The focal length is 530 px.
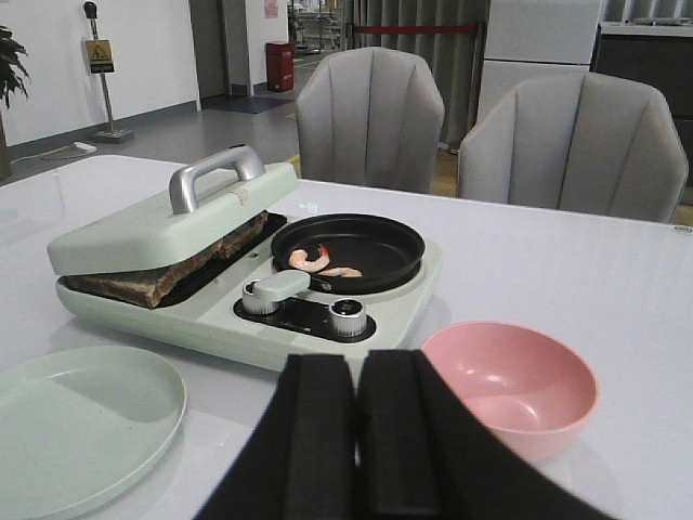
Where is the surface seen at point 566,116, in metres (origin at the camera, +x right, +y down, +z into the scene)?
(0.523, -0.307, 1.259)

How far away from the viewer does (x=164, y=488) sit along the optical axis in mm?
375

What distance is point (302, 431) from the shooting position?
3.33 inches

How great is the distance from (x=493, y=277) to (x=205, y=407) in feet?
1.256

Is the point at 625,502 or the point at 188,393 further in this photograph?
the point at 188,393

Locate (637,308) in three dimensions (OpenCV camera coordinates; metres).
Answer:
(0.330, 0.068, 0.605)

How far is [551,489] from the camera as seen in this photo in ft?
0.225

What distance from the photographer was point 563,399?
41.2 cm

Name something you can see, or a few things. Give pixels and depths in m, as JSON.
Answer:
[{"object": "shrimp", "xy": [318, 263], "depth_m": 0.558}]

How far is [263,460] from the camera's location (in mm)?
77

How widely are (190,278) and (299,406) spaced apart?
450mm

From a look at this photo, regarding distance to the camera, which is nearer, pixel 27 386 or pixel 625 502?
pixel 625 502

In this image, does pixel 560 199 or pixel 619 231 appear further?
pixel 560 199

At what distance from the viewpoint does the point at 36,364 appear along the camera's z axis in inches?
18.55

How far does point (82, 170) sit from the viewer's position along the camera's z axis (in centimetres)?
104.4

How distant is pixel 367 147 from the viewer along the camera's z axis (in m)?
1.845

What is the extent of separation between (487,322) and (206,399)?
250 millimetres

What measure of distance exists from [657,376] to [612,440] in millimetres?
111
